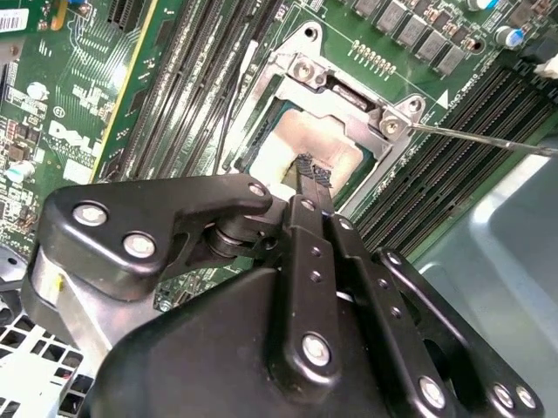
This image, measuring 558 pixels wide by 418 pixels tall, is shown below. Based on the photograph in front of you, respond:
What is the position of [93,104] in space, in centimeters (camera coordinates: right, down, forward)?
(-8.4, -4.7, 15.8)

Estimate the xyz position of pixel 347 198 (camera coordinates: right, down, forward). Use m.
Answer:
(0.036, -0.005, 0.178)

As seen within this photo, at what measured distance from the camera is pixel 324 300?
0.247 ft

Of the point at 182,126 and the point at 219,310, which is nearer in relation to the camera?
the point at 219,310

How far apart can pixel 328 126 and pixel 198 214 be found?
0.09m

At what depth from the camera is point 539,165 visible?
0.538ft

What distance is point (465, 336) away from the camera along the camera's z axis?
96 millimetres

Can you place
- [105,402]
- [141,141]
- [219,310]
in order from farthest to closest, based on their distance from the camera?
1. [141,141]
2. [219,310]
3. [105,402]

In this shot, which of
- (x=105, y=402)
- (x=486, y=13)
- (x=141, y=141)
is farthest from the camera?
(x=141, y=141)

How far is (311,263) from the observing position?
0.09 metres

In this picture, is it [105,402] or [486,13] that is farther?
[486,13]

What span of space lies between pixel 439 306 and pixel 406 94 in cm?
9.3

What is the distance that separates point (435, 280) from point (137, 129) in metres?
0.17

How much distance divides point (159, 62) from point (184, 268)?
0.09m

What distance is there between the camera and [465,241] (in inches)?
6.99

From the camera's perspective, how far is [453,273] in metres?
0.17

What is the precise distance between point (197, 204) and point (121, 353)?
0.04 m

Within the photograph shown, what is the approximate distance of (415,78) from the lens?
14.8 cm

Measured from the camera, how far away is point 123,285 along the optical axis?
2.57 inches

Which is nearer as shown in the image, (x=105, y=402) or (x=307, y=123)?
(x=105, y=402)

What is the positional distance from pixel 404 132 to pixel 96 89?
140 mm

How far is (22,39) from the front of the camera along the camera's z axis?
12.2cm

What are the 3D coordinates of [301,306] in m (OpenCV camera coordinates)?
(0.005, 0.020, 0.070)
